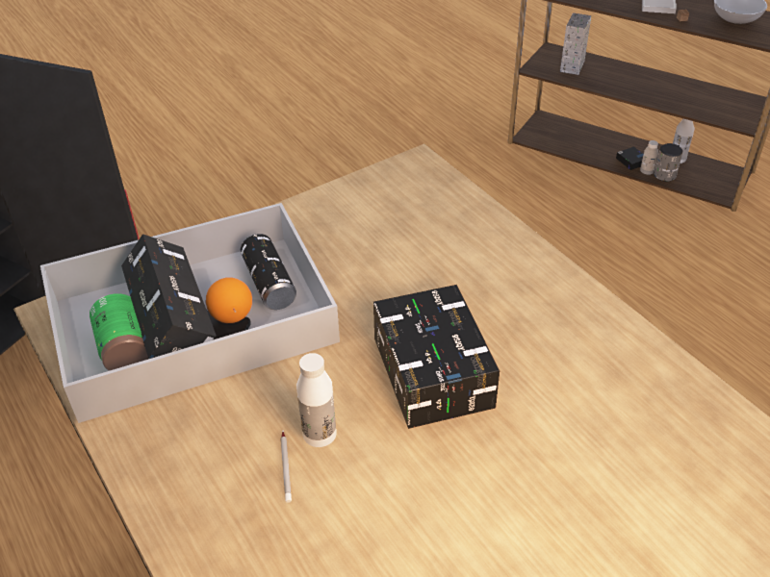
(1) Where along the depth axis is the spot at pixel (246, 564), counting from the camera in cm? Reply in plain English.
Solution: The spot at pixel (246, 564) has a depth from the camera of 103.4 centimeters.
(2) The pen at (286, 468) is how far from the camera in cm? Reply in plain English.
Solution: The z-distance from the camera to the pen at (286, 468) is 112.3 centimeters.
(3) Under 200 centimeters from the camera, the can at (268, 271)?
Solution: yep
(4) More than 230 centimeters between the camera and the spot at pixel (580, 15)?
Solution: yep
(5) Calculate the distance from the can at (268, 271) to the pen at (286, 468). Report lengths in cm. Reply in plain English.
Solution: The can at (268, 271) and the pen at (286, 468) are 33.2 centimeters apart.
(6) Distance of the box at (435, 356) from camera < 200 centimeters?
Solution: yep
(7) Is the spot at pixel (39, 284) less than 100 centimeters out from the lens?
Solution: nope
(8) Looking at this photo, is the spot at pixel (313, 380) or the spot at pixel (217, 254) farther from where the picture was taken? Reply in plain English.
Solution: Of the two, the spot at pixel (313, 380) and the spot at pixel (217, 254), the farther is the spot at pixel (217, 254).
